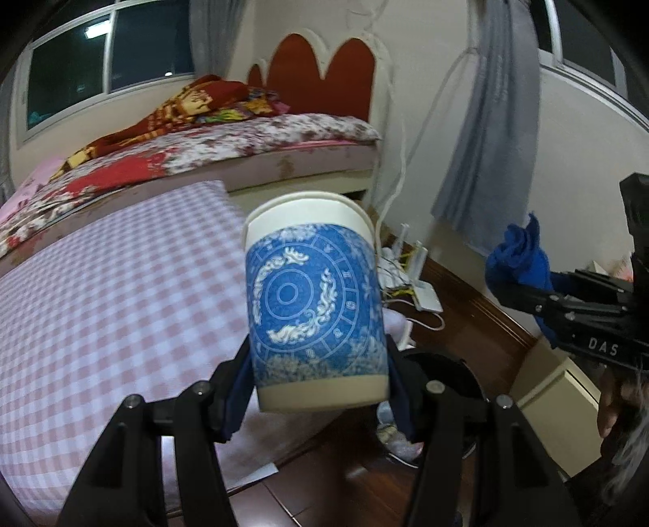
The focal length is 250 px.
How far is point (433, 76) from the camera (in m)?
0.604
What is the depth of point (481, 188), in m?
0.534
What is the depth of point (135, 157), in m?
0.487
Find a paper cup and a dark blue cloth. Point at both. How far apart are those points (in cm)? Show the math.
Paper cup: at (319, 352), depth ≈ 7.3 cm
Dark blue cloth: at (519, 260), depth ≈ 11.6 cm
Gap across the image ≈ 12.9 cm
Depth gap = 11.6 − 7.3 = 4.3 cm
Straight-line distance = √(gap across the image² + depth gap²) = √(12.9² + 4.3²) = 13.6 cm
